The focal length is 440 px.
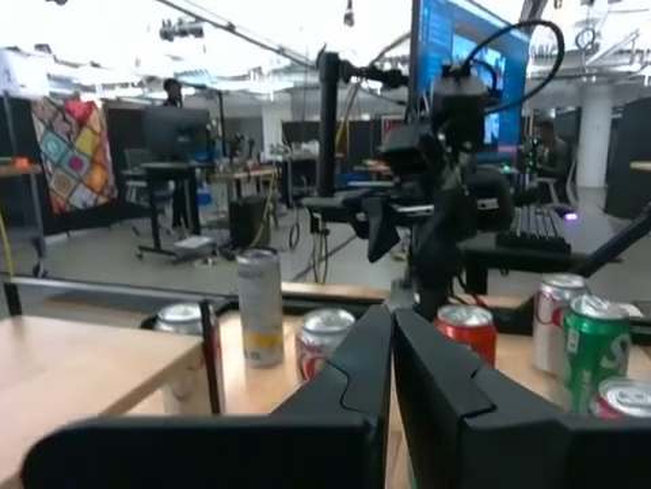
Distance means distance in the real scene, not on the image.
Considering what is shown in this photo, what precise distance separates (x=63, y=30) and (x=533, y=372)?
19.565 ft

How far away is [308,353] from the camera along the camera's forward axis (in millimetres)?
418

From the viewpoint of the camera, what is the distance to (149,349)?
329 mm

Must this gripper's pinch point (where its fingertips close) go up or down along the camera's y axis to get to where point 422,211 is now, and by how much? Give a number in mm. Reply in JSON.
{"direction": "up", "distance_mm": 56}

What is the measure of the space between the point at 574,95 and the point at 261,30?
353.8 cm

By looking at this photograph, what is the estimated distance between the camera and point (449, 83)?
47.5cm

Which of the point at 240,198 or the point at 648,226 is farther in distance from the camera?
the point at 240,198

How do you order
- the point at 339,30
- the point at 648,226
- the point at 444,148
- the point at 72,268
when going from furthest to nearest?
1. the point at 339,30
2. the point at 72,268
3. the point at 648,226
4. the point at 444,148

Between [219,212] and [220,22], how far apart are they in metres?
2.052

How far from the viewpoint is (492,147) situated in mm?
1320

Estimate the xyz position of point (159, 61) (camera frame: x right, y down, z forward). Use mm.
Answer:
(-1936, -2133, 5246)

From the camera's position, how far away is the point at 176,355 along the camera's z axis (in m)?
0.321

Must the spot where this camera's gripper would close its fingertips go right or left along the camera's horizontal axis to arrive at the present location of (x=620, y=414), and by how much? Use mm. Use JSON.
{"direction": "right", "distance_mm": 175}

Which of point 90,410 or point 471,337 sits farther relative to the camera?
point 471,337

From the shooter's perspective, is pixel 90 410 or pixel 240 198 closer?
pixel 90 410

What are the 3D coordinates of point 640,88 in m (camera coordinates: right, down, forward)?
(3.424, -1.688, 4.543)

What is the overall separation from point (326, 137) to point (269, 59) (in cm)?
452.0

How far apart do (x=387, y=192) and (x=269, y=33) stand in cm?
505.6

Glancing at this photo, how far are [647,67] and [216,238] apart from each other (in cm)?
494.4

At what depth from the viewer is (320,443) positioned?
1.36 inches

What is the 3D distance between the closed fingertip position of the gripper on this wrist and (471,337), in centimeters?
33.9

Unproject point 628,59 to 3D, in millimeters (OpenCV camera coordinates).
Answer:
(3227, -1973, 4465)

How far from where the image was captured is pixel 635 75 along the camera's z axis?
4.511m

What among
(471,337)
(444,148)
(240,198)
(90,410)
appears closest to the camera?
(90,410)

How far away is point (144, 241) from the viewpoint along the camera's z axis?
4.979m

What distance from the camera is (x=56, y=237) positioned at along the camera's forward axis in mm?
5109

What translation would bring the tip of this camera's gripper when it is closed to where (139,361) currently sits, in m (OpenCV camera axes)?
(-0.146, 0.062, 0.202)
